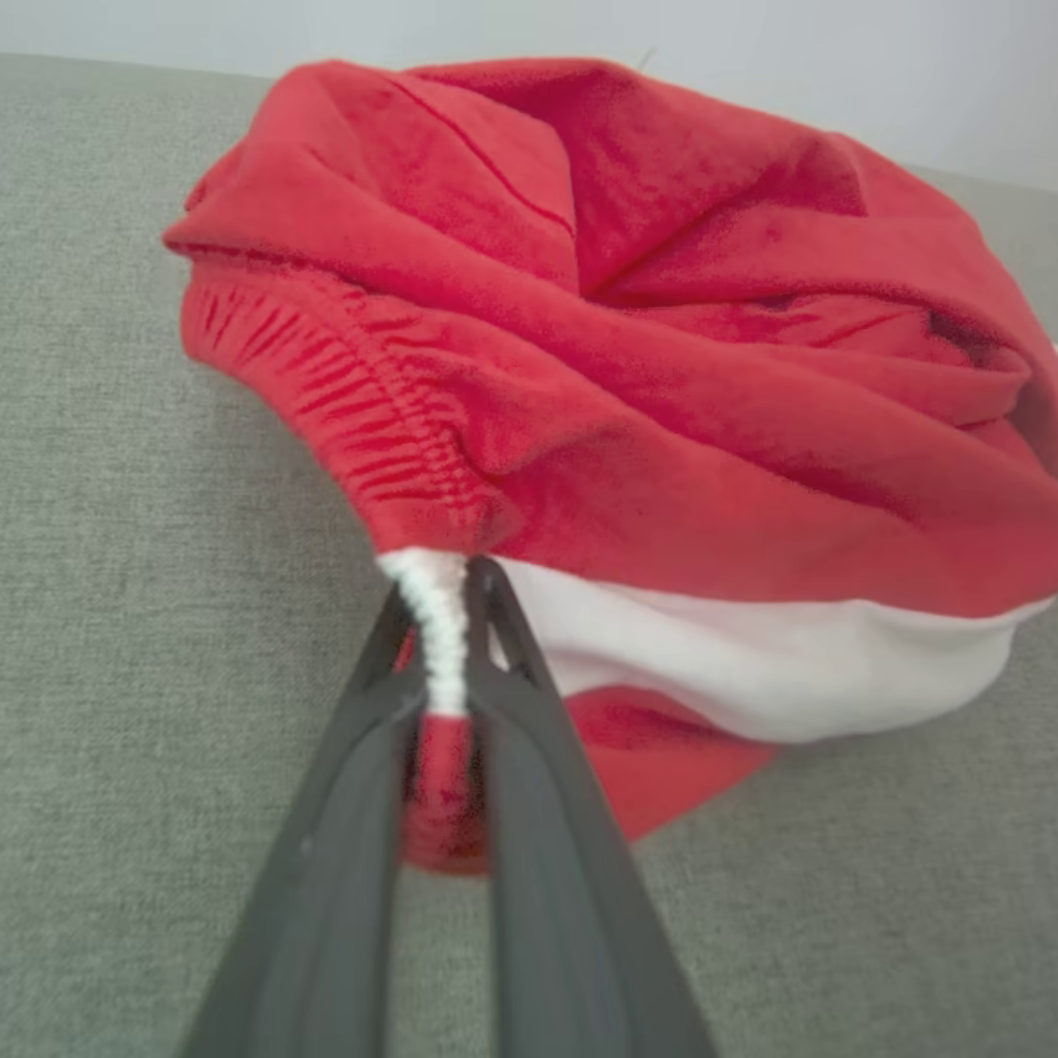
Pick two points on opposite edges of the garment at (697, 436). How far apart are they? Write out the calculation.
Actual size ~ 19.1 cm
Endpoints: (287, 76), (982, 685)
Size in the image = sqrt((982 - 287)**2 + (685 - 76)**2) = 924 px
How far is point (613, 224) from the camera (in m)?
0.187
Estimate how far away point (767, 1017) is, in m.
0.128
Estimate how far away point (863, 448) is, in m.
0.145
